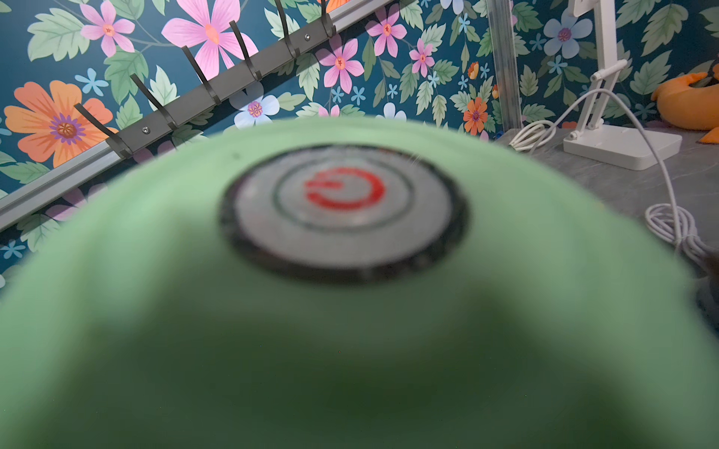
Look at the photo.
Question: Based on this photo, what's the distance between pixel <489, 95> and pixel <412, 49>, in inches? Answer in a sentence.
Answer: I'd say 10.4 inches.

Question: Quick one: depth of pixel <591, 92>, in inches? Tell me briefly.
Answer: About 16.9 inches.

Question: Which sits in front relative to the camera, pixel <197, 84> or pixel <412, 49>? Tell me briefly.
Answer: Pixel <197, 84>, it seems.

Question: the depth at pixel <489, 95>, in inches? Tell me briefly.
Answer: Somewhere near 26.1 inches.

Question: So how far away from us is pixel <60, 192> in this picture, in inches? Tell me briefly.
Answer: Maybe 14.4 inches.

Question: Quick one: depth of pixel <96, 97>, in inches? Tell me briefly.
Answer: Roughly 14.5 inches.

